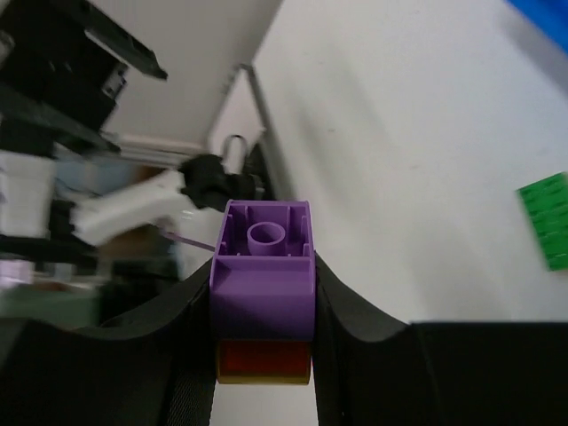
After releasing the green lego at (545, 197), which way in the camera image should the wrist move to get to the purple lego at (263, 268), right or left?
left
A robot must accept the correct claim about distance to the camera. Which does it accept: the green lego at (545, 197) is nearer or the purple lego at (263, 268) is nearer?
the purple lego is nearer
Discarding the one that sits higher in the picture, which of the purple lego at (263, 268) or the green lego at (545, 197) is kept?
the purple lego
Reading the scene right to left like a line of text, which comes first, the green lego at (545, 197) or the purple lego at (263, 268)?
the green lego
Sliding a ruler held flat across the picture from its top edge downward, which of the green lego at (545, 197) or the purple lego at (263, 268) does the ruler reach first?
the green lego
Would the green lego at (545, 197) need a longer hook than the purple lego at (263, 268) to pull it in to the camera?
yes
